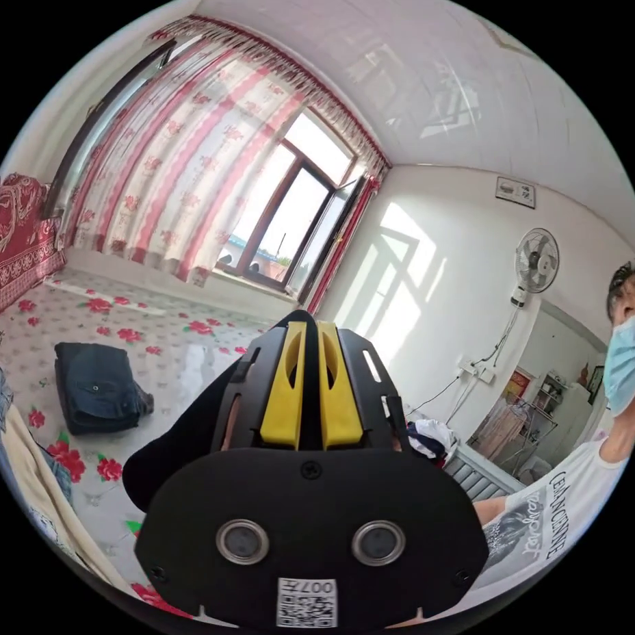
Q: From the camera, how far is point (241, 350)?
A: 5.0 feet
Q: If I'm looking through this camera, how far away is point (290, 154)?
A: 6.1 feet
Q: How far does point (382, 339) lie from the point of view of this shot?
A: 7.1 feet
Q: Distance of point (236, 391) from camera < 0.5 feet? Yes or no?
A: yes
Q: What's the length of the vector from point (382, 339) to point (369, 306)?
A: 1.4 feet
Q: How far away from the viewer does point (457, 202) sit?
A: 5.7 feet
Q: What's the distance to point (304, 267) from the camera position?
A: 8.6 feet
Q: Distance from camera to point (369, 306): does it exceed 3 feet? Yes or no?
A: yes
